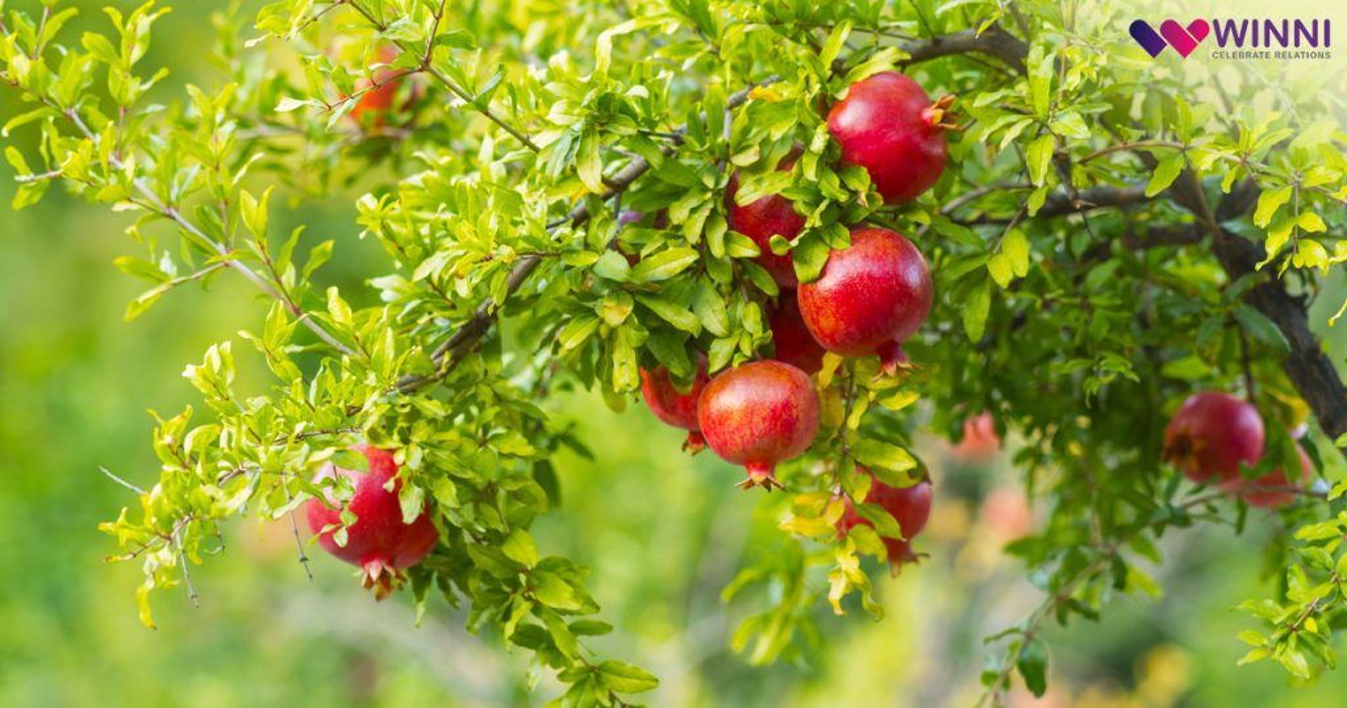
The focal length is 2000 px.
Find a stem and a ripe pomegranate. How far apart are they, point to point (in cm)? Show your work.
Stem: at (213, 242), depth ≈ 133.7 cm
Ripe pomegranate: at (374, 524), depth ≈ 123.8 cm
Offset in the image plane ≈ 21.7 cm
Depth offset = 133.7 - 123.8 = 9.9 cm
Straight-line distance = √(offset in the image plane² + depth offset²) = √(21.7² + 9.9²) = 23.9 cm
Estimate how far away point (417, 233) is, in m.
1.275
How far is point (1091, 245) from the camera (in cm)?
146.3
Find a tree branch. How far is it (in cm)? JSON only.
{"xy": [638, 167], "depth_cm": 125.1}
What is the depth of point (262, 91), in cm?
161.9
